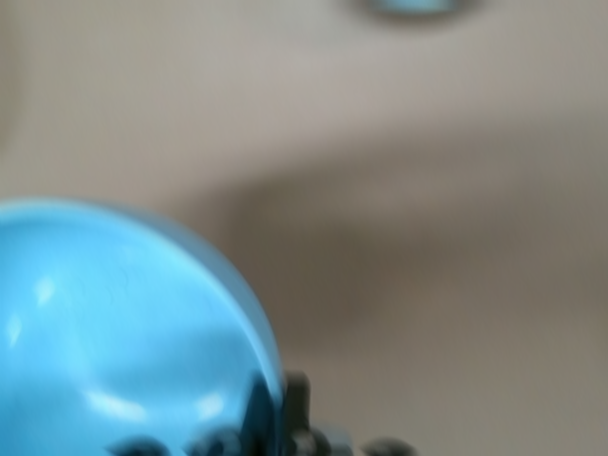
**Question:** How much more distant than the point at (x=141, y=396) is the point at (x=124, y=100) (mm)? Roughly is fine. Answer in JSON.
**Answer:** {"value_mm": 117}

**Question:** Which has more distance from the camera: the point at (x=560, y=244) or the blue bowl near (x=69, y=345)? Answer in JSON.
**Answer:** {"value": "point at (x=560, y=244)"}

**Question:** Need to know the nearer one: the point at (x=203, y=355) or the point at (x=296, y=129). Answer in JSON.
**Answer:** {"value": "point at (x=203, y=355)"}

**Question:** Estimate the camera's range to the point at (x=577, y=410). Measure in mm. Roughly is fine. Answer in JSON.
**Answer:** {"value_mm": 364}

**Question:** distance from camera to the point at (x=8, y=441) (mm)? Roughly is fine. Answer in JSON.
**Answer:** {"value_mm": 187}

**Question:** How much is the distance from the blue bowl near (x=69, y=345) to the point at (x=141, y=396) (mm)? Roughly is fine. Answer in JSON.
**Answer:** {"value_mm": 36}

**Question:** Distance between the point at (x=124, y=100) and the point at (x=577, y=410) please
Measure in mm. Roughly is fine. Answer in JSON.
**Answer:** {"value_mm": 398}

